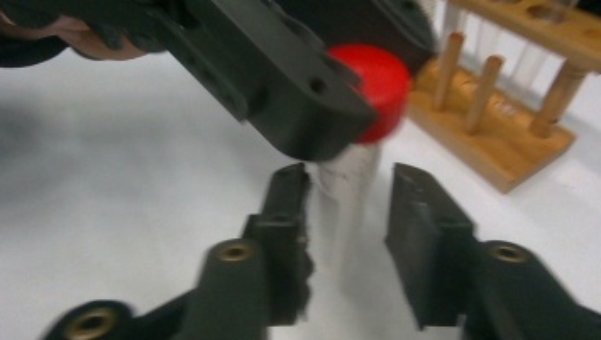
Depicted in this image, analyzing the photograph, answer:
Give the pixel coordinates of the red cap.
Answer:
(374,88)

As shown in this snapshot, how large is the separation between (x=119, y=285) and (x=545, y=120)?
0.277m

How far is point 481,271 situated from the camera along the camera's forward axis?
2.59 inches

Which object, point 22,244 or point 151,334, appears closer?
point 151,334

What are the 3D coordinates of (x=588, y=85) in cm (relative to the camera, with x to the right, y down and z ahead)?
(23.8, -7.0, 29.5)

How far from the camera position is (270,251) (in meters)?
0.076

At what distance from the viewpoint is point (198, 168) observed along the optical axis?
260mm

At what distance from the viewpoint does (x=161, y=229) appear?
22.8cm

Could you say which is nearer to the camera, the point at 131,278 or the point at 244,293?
the point at 244,293

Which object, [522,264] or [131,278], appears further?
[131,278]

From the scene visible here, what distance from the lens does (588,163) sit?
0.242m

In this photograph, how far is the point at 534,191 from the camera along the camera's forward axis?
230mm

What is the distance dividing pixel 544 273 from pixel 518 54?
13.10 inches

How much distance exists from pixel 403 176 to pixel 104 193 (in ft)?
0.722

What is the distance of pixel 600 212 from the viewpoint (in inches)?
8.56

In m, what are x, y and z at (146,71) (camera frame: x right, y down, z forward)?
(-0.140, -0.089, 0.340)

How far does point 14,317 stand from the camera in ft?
0.644

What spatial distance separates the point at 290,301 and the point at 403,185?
0.134ft
